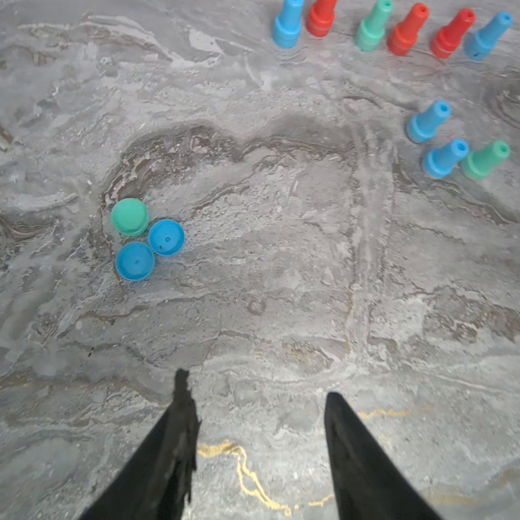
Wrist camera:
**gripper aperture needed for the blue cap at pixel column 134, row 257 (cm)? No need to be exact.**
3 centimetres

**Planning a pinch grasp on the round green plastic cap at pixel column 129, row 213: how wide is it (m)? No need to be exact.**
0.03 metres

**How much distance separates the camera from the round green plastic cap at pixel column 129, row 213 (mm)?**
217 millimetres

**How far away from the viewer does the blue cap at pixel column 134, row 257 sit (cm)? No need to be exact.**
21 centimetres

